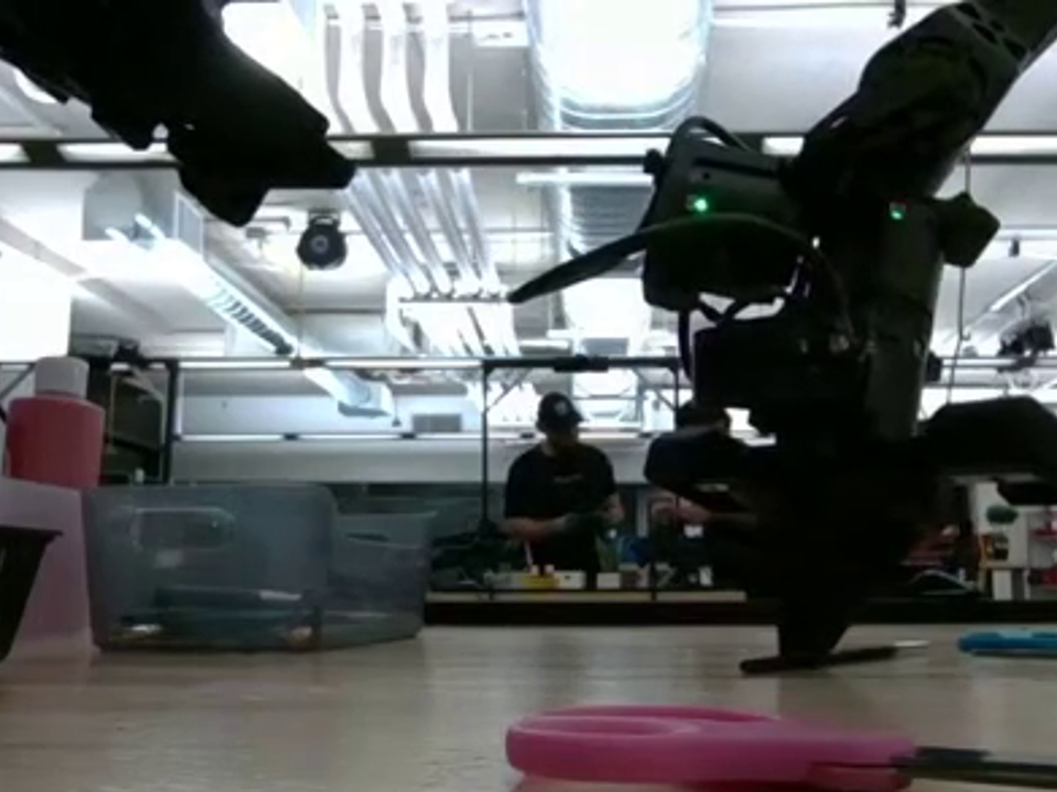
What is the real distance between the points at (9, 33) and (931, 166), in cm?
38.6
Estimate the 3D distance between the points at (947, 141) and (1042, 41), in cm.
7.5
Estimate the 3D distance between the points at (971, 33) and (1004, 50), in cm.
1.6
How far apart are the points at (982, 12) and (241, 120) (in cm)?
32.5
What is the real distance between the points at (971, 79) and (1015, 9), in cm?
4.7
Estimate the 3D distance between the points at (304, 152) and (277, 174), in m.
0.015
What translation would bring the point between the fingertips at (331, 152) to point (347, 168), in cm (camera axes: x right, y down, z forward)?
0.2, 0.1, 1.7
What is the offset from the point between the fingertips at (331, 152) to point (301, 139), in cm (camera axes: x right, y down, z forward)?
-0.6, 0.2, -1.9
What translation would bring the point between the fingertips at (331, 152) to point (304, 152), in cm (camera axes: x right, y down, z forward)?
-1.7, -0.8, 2.0
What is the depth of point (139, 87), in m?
0.325
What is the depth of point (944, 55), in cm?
38.5
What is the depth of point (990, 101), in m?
0.381
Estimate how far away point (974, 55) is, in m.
0.384
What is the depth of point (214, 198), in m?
0.425
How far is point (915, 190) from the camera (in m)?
0.407
